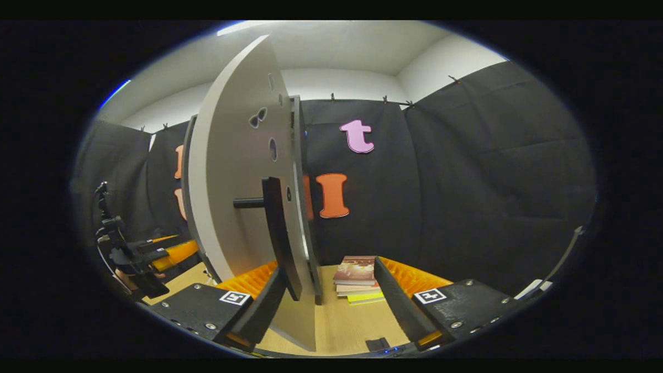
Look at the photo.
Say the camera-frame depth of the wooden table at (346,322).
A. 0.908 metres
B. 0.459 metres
B
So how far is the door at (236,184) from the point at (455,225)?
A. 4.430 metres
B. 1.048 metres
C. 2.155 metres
B
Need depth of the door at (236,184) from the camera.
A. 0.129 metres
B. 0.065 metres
A
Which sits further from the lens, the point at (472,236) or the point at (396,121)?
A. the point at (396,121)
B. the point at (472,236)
A
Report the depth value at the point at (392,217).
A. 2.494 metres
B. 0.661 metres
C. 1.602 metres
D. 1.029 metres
D
